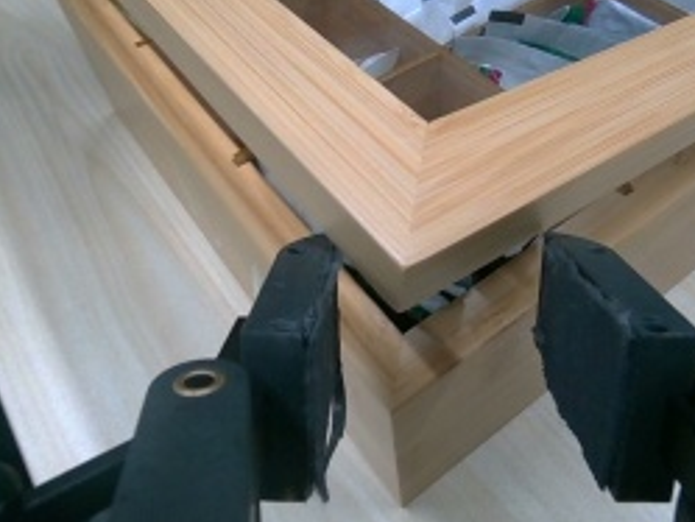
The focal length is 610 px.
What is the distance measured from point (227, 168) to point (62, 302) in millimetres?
112

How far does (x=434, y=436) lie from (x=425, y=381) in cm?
3.4

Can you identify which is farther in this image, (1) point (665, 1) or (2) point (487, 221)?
(1) point (665, 1)

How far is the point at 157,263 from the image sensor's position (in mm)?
241

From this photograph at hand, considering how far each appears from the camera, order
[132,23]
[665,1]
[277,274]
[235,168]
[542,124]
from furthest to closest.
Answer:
[132,23], [665,1], [235,168], [542,124], [277,274]

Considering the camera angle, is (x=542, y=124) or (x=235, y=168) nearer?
(x=542, y=124)

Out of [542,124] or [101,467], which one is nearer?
[101,467]

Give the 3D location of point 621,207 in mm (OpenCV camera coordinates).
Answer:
(62, -12, 133)

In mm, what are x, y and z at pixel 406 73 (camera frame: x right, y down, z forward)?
(18, -56, 178)

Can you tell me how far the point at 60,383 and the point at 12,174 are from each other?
0.115 meters

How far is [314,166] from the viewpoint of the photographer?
0.098m

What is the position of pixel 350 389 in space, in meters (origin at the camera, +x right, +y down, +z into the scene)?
(0.001, 0.031, 0.149)

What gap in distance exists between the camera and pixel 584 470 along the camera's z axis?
179 millimetres

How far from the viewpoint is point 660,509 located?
0.557 ft

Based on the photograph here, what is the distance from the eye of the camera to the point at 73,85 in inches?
12.34

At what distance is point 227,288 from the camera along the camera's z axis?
9.07 inches

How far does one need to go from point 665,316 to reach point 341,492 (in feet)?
0.442

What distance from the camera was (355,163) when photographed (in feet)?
0.321

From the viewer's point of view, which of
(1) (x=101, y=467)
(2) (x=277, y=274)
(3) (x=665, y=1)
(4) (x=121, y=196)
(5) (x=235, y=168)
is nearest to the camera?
(1) (x=101, y=467)

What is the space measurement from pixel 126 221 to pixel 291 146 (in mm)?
174

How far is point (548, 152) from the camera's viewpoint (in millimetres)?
101

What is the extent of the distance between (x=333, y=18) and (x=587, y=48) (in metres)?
0.095

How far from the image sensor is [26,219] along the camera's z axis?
262mm
